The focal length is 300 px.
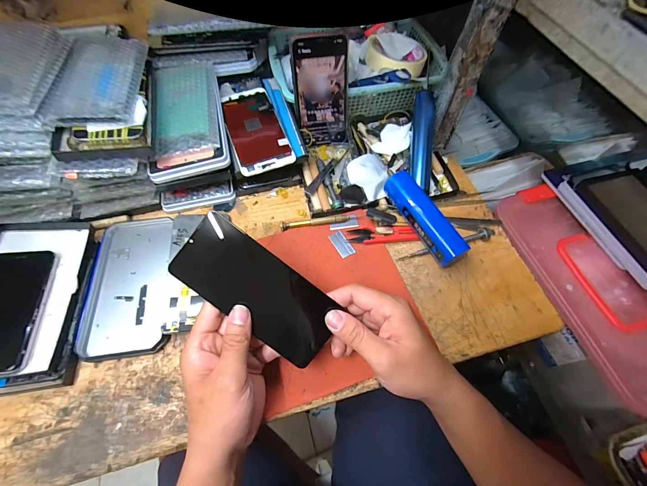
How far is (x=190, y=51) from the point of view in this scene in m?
0.444

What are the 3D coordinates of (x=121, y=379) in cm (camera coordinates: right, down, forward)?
(-21.5, 14.5, 32.2)

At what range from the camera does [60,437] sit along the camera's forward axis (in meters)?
0.295

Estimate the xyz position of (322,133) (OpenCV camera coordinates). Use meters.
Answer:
(-0.001, -0.167, 0.464)

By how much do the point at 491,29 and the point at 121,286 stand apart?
520mm

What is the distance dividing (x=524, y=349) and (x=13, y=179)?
73.0 cm

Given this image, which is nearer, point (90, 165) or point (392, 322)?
point (392, 322)

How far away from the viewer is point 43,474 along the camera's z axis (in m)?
0.281

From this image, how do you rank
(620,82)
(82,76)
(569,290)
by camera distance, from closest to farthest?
(620,82)
(82,76)
(569,290)

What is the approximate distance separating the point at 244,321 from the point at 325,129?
0.316m

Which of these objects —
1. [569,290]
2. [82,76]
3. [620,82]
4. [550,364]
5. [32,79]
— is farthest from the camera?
[550,364]

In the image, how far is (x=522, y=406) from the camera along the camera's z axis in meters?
0.730

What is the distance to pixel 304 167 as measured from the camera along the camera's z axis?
0.446 meters

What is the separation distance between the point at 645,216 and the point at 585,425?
315 millimetres

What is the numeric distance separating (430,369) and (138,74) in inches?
18.56

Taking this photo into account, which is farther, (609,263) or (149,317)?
(609,263)

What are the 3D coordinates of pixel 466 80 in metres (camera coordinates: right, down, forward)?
(0.178, -0.202, 0.378)

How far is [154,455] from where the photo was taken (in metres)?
0.290

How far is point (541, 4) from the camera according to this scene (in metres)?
0.287

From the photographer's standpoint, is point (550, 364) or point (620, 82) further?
point (550, 364)

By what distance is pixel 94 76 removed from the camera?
36.6 centimetres

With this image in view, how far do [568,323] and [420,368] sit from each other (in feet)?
0.848

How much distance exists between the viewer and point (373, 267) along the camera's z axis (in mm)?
379
